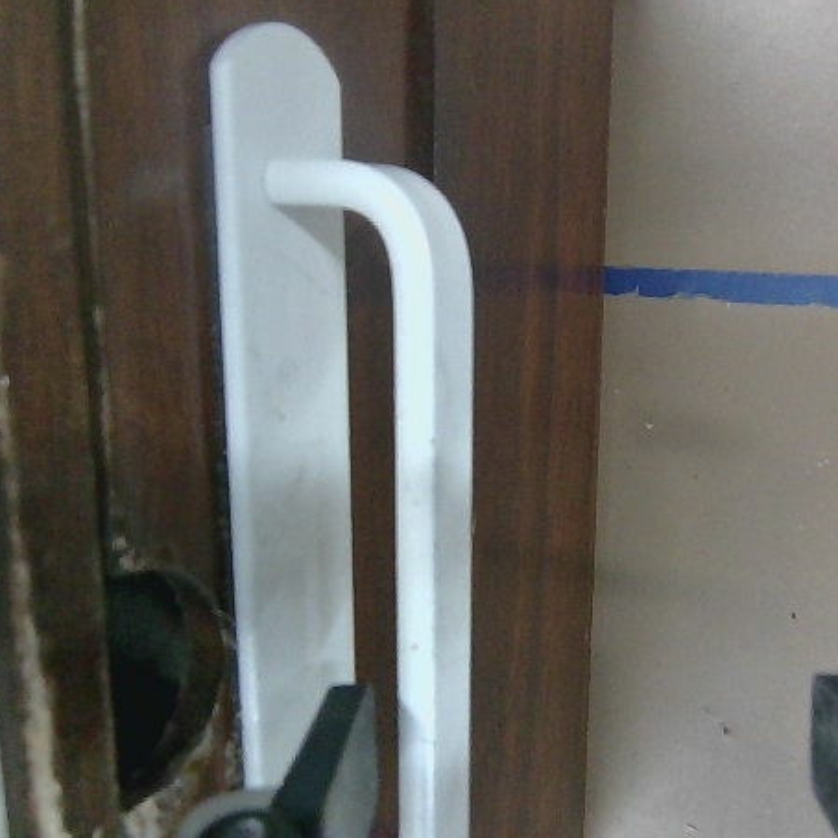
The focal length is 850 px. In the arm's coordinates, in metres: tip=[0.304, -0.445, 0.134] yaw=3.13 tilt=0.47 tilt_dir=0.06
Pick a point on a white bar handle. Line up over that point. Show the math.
White bar handle: pixel (427, 506)
Spot straight below the gripper: (748, 523)
Offset right in the picture: about -0.015 m
Offset up in the picture: about 0.045 m
Picture right, in the arm's axes = (cos(yaw), sin(yaw)) = (cos(3.13), sin(3.13)) = (-1.000, 0.012)
Picture up, in the arm's axes = (-sin(yaw), cos(yaw)) = (-0.012, -1.000)
Move = offset right * picture right + offset up * picture up = -0.015 * (-1.000, 0.012) + 0.045 * (-0.012, -1.000) = (0.014, -0.045) m
New position = tip + move = (0.304, -0.445) + (0.014, -0.045) = (0.318, -0.490) m
Length of the move = sqrt(0.014^2 + (-0.045)^2) = 0.047 m
Lined up before the move (within 0.02 m)? 0.047 >= 0.02, so no
